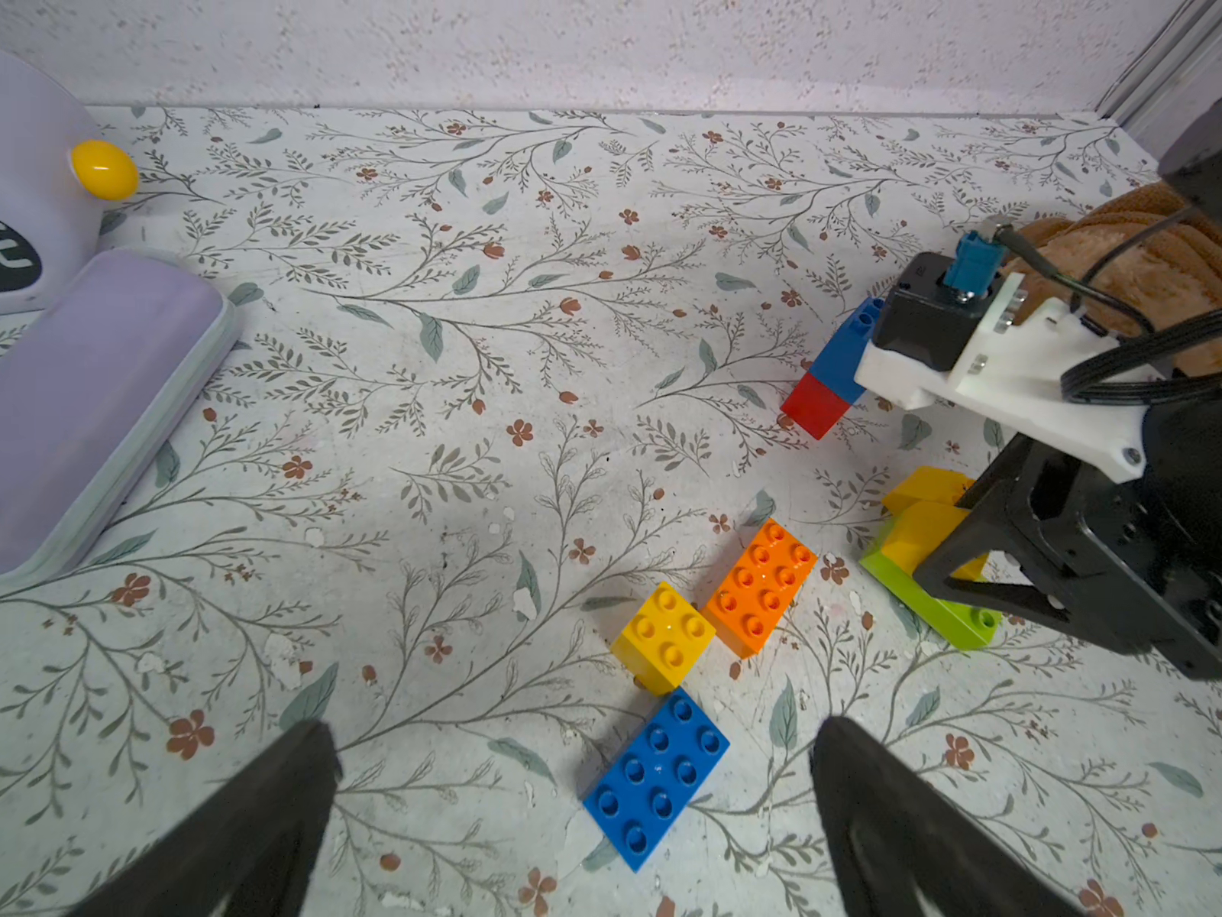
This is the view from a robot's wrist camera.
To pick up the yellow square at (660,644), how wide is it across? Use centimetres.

Somewhere near 3.2 cm.

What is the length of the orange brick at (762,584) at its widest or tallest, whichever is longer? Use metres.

Estimated 0.063 m.

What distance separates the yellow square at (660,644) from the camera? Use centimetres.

Close to 23.0 cm.

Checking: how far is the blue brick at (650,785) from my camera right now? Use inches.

Roughly 8.6 in.

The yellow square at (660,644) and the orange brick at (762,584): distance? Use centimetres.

Best guess: 6.8 cm.

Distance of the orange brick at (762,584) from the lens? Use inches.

It's about 10.3 in away.

